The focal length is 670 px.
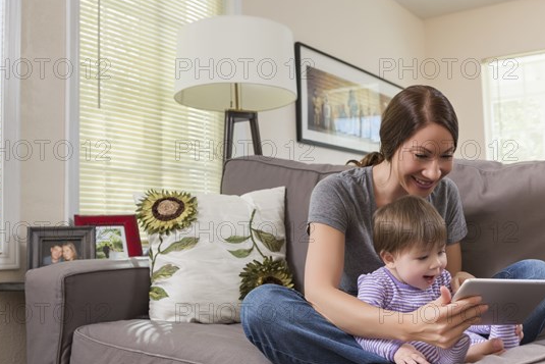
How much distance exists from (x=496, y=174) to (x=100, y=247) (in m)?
1.42

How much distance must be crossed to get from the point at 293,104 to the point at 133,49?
123cm

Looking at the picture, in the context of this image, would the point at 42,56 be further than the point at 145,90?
No

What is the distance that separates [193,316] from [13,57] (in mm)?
1182

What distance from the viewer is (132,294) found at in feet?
6.47

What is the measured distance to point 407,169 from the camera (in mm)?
1588

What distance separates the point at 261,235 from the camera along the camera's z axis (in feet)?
6.67

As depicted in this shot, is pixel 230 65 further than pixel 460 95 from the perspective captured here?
No

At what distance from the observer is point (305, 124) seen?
4.05 metres

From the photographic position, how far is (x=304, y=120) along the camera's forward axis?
13.2 ft

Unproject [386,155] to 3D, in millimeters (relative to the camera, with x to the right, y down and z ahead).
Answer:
(288, -67, 1689)

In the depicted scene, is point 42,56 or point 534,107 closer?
point 42,56

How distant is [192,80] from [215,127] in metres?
0.86

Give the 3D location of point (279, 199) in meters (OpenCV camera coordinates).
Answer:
(0.02, 0.05, 2.12)

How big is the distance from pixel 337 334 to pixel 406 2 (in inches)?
178

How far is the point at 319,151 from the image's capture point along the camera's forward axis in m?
4.21

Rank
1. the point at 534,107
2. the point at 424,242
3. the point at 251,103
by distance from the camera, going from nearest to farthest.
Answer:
the point at 424,242 < the point at 251,103 < the point at 534,107

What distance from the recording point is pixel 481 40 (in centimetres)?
558

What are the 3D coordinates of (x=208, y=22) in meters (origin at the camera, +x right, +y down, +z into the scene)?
(-0.26, -0.63, 2.66)

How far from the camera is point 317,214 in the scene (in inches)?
63.5

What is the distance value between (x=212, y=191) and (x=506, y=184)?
1.83 m

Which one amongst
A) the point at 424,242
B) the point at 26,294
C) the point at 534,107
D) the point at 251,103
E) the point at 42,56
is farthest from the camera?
the point at 534,107

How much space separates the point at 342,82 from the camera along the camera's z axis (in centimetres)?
448
